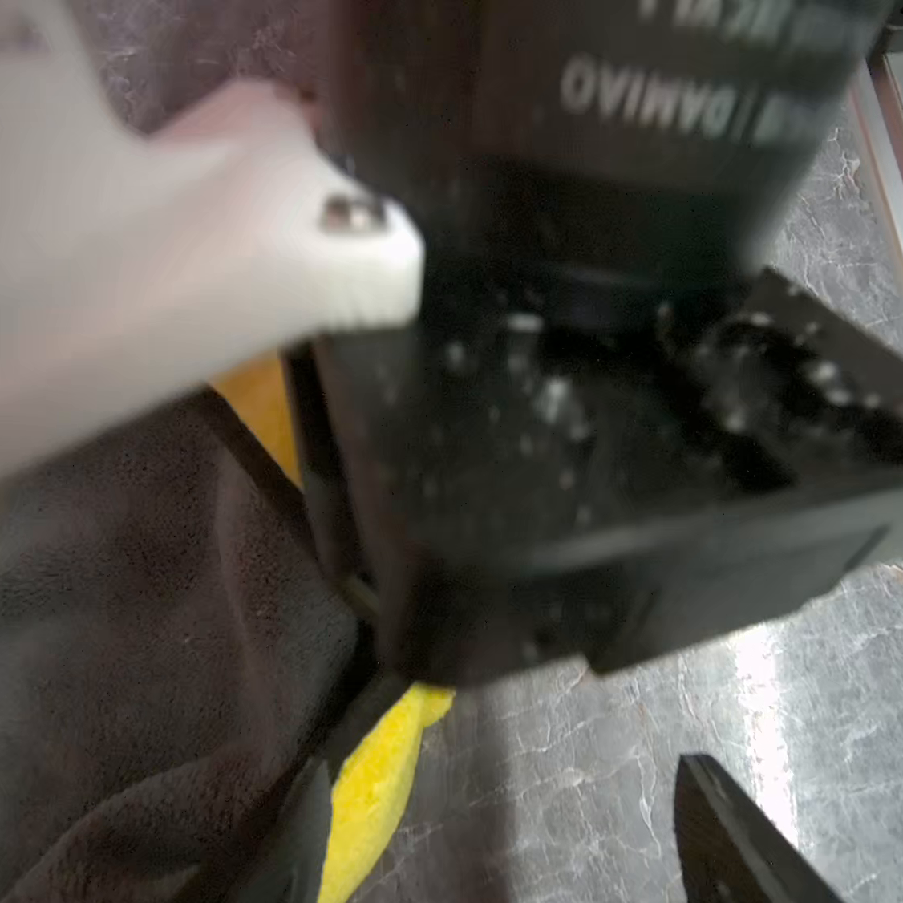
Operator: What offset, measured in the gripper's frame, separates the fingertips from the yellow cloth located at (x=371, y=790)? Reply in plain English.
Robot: Relative to the gripper's fingertips, the yellow cloth located at (x=371, y=790) is positioned 0.03 metres left, 0.02 metres down and 0.02 metres forward.
